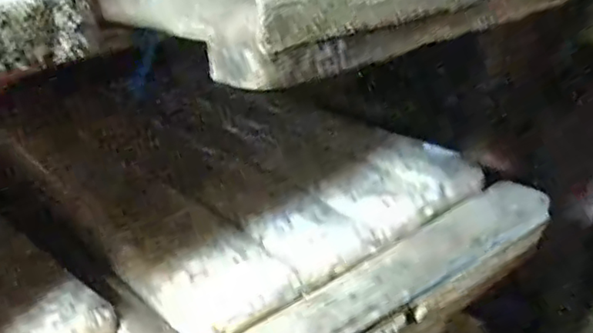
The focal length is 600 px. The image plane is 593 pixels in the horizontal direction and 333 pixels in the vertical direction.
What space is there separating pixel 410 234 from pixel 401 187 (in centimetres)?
4.2

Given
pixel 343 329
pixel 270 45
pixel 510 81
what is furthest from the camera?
pixel 510 81

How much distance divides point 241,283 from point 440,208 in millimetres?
164

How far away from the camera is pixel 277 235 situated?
366mm

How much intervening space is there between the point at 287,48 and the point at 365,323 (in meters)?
0.17

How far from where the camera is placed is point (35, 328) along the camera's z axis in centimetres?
30.5

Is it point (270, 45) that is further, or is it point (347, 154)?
point (347, 154)

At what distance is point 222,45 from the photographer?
0.735ft

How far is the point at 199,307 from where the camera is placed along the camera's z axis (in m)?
0.32

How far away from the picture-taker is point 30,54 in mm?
193

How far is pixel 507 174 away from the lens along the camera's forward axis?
580 millimetres

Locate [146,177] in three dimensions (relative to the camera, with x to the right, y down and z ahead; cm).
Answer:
(-10.5, 0.8, 41.1)

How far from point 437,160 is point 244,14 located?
0.895ft

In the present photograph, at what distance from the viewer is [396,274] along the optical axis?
362 millimetres

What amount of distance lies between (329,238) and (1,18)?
234mm

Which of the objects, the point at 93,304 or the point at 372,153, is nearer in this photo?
the point at 93,304

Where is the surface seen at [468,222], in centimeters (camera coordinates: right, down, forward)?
(11.2, 3.8, 40.7)

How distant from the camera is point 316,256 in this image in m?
0.36

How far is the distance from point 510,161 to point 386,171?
0.19m

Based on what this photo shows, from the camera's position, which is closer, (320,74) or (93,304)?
(320,74)

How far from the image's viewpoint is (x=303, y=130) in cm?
49.6

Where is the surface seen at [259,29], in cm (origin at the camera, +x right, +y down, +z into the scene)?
(-1.4, -4.6, 21.0)

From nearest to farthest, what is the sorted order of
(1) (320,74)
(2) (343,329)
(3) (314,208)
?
(1) (320,74) < (2) (343,329) < (3) (314,208)
